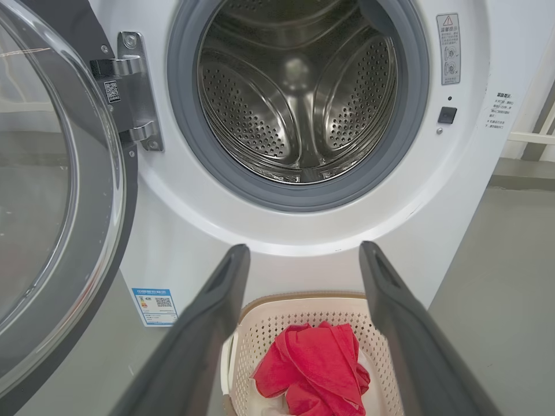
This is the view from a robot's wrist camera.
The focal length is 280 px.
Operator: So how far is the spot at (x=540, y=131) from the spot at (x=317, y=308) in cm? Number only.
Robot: 154.5
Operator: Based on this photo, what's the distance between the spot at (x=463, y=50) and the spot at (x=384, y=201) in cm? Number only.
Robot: 22.9
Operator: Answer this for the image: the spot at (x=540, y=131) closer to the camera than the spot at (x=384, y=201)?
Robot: No.
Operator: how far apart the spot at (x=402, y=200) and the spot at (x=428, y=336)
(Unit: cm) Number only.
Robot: 40.6
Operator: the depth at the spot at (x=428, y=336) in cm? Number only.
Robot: 5.9
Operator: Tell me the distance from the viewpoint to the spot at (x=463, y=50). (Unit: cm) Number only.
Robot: 31.1
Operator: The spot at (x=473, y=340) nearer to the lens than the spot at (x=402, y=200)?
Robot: No.
